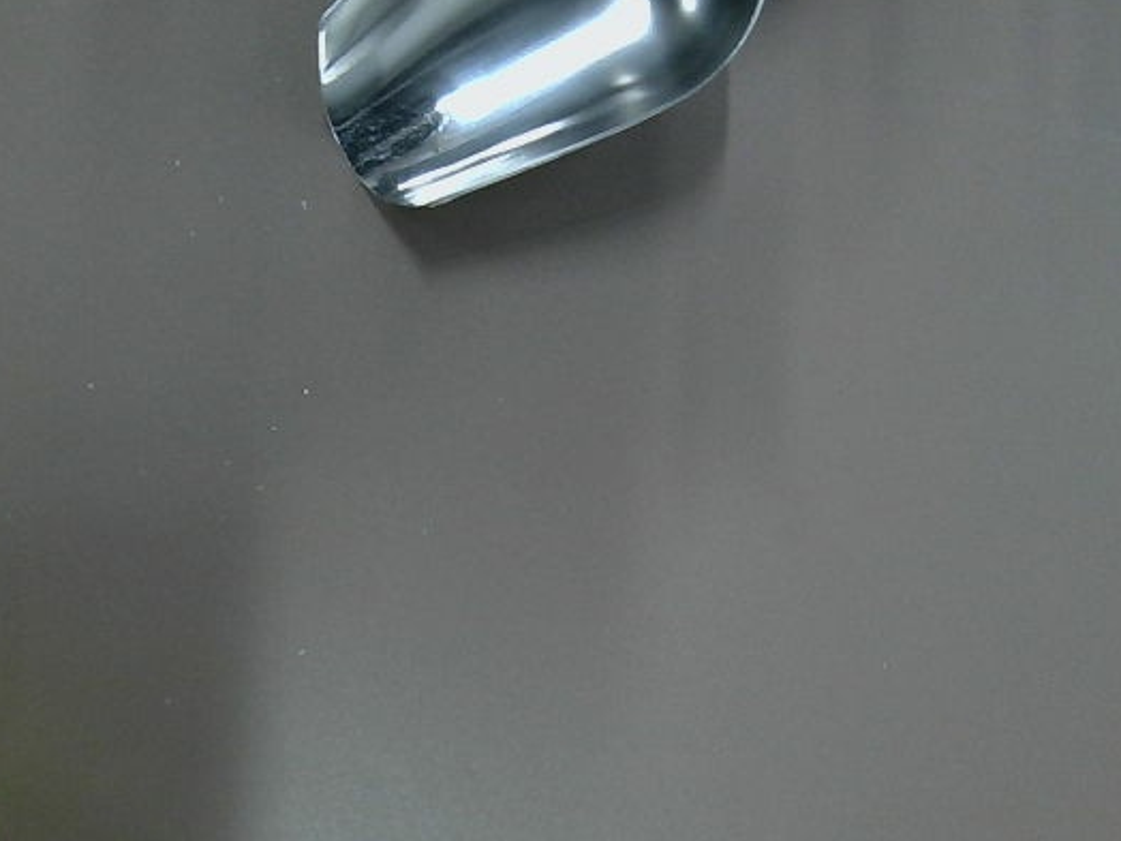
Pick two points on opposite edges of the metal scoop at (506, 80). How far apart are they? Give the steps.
Actual size ≈ 12.5 cm
Endpoints: (319, 80), (711, 80)
Apparent size = 711 - 319 = 392 px
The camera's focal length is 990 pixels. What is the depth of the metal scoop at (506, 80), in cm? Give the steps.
Distance from the camera = focal length * actual size / apparent size = 990 * 12.5 / 392 = 31.6 cm
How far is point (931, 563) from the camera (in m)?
0.344
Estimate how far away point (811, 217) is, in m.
0.343
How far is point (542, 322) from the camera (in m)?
0.337
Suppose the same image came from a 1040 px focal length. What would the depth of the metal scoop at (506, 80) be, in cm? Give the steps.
Distance from the camera = focal length * actual size / apparent size = 1040 * 12.5 / 392 = 33.2 cm
